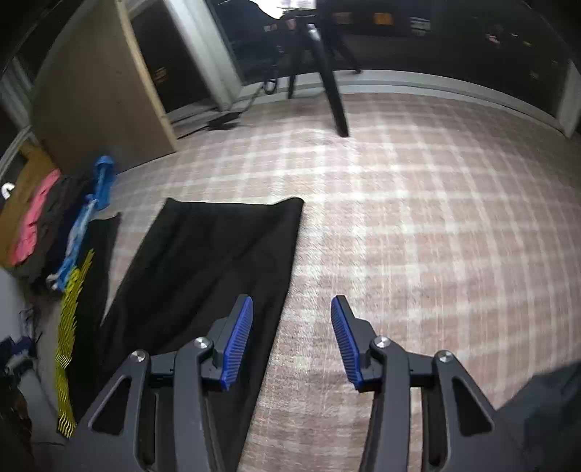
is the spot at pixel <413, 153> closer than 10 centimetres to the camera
no
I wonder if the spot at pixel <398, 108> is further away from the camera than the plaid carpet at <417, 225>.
yes
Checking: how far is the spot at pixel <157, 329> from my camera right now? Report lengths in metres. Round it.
0.20 metres
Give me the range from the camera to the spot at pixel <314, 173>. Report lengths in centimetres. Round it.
26 centimetres
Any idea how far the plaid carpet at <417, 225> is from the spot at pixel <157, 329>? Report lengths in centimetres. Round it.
29 centimetres
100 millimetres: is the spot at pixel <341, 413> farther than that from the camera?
yes
